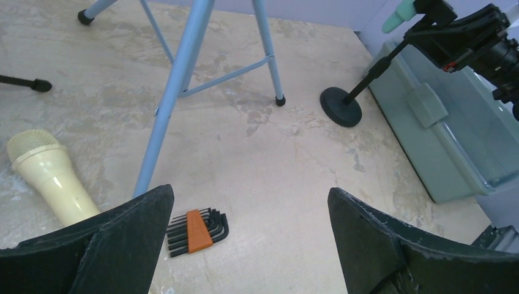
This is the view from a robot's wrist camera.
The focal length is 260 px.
remaining gripper advance to the tripod seen at (38, 85) ... 20.3 cm.
side offset from the fingertips to the tripod seen at (38, 85) ... 28.0 cm left.
